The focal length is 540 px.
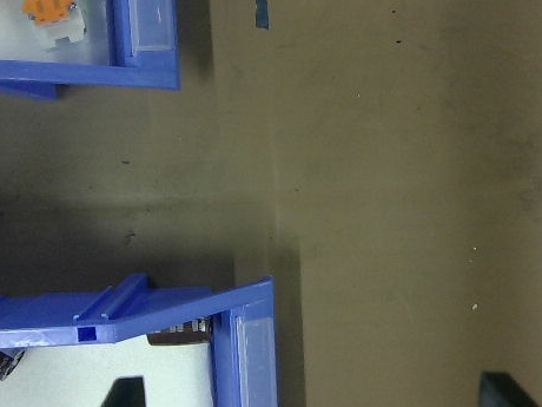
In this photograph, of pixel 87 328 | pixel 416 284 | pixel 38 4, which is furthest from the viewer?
pixel 416 284

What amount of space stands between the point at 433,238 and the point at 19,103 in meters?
0.35

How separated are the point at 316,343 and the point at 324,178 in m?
0.14

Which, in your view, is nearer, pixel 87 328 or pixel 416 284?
pixel 87 328

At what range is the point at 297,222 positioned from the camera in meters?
0.45

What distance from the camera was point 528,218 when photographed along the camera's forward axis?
0.46 meters

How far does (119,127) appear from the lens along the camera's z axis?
0.44 metres

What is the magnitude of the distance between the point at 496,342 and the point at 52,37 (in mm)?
427

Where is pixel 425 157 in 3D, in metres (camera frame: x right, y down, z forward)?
(0.128, -0.038, 0.448)

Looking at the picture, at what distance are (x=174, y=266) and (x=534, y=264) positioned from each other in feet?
0.99

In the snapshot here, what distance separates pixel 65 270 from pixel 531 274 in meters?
0.39

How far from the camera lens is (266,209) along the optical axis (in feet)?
1.48

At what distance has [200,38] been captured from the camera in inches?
17.12

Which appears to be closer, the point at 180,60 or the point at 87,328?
the point at 87,328

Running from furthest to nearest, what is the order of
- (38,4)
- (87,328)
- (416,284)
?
(416,284), (38,4), (87,328)

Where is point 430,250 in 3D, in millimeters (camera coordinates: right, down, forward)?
(133, 39, 457)

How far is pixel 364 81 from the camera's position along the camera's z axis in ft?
1.45

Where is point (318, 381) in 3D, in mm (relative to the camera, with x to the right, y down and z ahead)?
(41, 151, 467)

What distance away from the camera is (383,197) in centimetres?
45.1

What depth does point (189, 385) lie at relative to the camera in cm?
44.1

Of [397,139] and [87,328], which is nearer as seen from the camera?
[87,328]

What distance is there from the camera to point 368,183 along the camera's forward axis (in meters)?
0.45

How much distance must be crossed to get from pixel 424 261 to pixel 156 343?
0.23 meters
